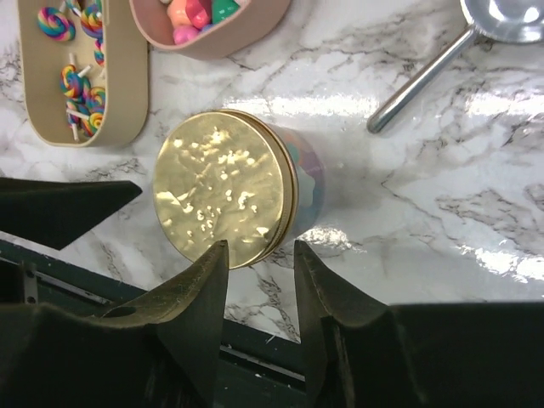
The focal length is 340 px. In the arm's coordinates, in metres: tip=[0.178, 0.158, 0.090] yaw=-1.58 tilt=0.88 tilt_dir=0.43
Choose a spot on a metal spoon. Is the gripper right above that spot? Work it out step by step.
Metal spoon: pixel (514, 21)
Spot straight below the gripper: (275, 243)
Error right in the picture ≈ 0.098 m
Error up in the picture ≈ 0.101 m
Picture right, in the arm's axes = (cos(yaw), sin(yaw)) = (cos(-1.58), sin(-1.58)) = (-0.009, -1.000)
Picture up, in the arm's axes = (-sin(yaw), cos(yaw)) = (1.000, -0.009)
Move = error right × picture right + error up × picture up = 0.098 × (-0.009, -1.000) + 0.101 × (1.000, -0.009) = (0.100, -0.099) m
New position = tip + move = (0.178, 0.158) + (0.100, -0.099) = (0.278, 0.059) m
Distance to move = √(0.100² + (-0.099)²) = 0.141 m
Lined up (within 0.02 m)? 0.141 ≥ 0.02, so no
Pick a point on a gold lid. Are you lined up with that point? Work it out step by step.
Gold lid: pixel (223, 178)
Spot straight below the gripper: (275, 243)
Error right in the picture ≈ -0.028 m
Error up in the picture ≈ 0.032 m
Picture right, in the arm's axes = (cos(yaw), sin(yaw)) = (cos(-1.58), sin(-1.58)) = (-0.009, -1.000)
Picture up, in the arm's axes = (-sin(yaw), cos(yaw)) = (1.000, -0.009)
Move = error right × picture right + error up × picture up = -0.028 × (-0.009, -1.000) + 0.032 × (1.000, -0.009) = (0.032, 0.028) m
New position = tip + move = (0.178, 0.158) + (0.032, 0.028) = (0.210, 0.186) m
Distance to move = √(0.032² + 0.028²) = 0.043 m
Lined up (within 0.02 m)? 0.043 ≥ 0.02, so no
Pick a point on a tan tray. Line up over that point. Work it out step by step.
Tan tray: pixel (44, 55)
Spot straight below the gripper: (275, 243)
Error right in the picture ≈ -0.230 m
Error up in the picture ≈ 0.135 m
Picture right, in the arm's axes = (cos(yaw), sin(yaw)) = (cos(-1.58), sin(-1.58)) = (-0.009, -1.000)
Picture up, in the arm's axes = (-sin(yaw), cos(yaw)) = (1.000, -0.009)
Move = error right × picture right + error up × picture up = -0.230 × (-0.009, -1.000) + 0.135 × (1.000, -0.009) = (0.137, 0.229) m
New position = tip + move = (0.178, 0.158) + (0.137, 0.229) = (0.315, 0.387) m
Distance to move = √(0.137² + 0.229²) = 0.267 m
Lined up to begin with (within 0.02 m)? 0.267 ≥ 0.02, so no
